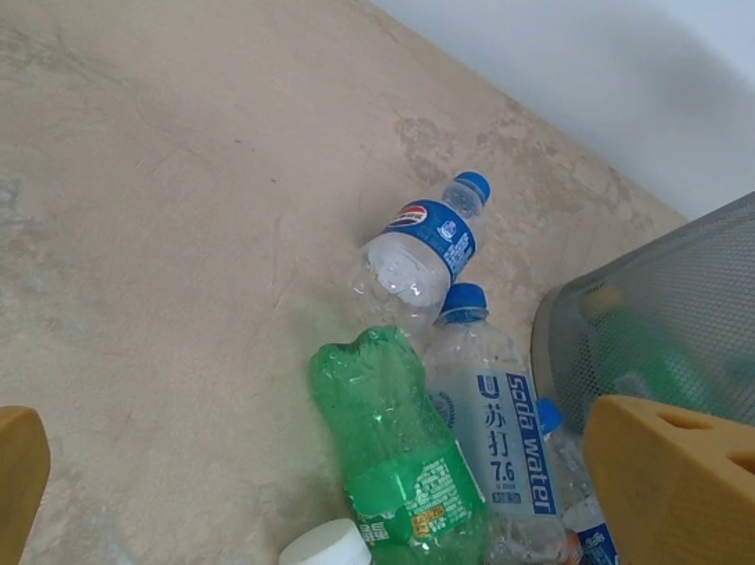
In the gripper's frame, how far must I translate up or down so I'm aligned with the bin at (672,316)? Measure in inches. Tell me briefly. It's 5.0 in down.
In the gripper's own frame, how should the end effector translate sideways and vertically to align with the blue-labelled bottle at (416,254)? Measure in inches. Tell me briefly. Move 2.5 in right and 3.3 in down.
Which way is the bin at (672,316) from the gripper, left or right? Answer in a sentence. To line up with the bin at (672,316), the gripper must shift right.
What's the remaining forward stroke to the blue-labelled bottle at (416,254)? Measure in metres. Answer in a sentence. The forward offset of the blue-labelled bottle at (416,254) from the gripper's fingertips along the gripper's axis is 0.217 m.
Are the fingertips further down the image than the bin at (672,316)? Yes.
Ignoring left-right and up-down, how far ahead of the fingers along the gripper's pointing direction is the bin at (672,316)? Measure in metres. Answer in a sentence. The bin at (672,316) lies ahead of the gripper tips, along the gripper axis, by 0.215 m.
